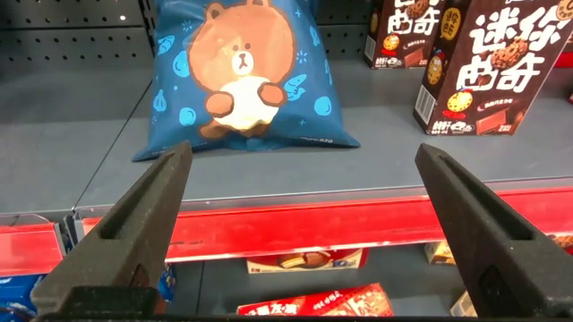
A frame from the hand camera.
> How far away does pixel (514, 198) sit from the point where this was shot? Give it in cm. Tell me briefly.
In this image, the depth of pixel (514, 198) is roughly 23.1 cm.
